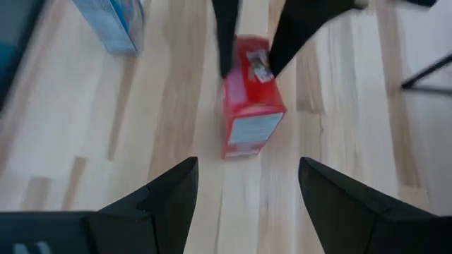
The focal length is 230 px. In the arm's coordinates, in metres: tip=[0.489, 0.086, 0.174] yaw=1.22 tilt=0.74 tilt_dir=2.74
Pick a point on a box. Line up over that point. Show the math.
Box: pixel (253, 106)
Spot straight below the gripper: (231, 199)
Offset right in the image ≈ 0.009 m
Offset up in the image ≈ 0.052 m
Image right, in the arm's axes = (cos(yaw), sin(yaw)) = (cos(1.22), sin(1.22)) = (0.344, 0.939)
Image up, in the arm's axes = (-sin(yaw), cos(yaw)) = (-0.939, 0.344)
Move = offset right × image right + offset up × image up = 0.009 × (0.344, 0.939) + 0.052 × (-0.939, 0.344) = (-0.046, 0.026) m
Target = tip + move = (0.489, 0.086) + (-0.046, 0.026) = (0.443, 0.112) m
Distance to move = √((-0.046)² + 0.026²) = 0.053 m
Lined up before the move (within 0.02 m)? 0.053 ≥ 0.02, so no
